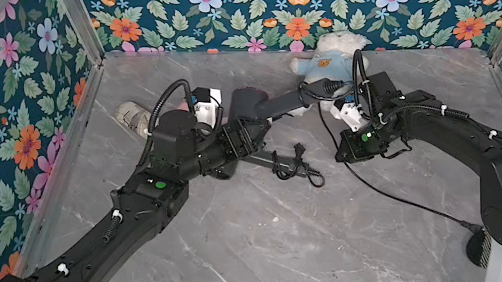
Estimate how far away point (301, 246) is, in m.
0.879
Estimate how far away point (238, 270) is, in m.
0.850
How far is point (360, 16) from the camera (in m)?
1.163
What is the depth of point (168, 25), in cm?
118.7
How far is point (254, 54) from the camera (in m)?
1.246
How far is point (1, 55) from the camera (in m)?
0.866
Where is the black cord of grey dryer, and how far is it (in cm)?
(316, 179), 96.1 cm
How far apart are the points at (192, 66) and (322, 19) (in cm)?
39.1
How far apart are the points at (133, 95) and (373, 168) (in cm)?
65.8
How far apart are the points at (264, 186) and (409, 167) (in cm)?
34.9
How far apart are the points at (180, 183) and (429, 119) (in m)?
0.401
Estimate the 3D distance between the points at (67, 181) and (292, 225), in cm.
54.5
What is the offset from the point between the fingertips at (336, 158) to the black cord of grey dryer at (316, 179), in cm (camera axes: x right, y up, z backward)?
-4.5, -5.1, -1.8
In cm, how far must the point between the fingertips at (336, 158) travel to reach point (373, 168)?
11.1
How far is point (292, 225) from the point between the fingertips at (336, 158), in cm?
17.7
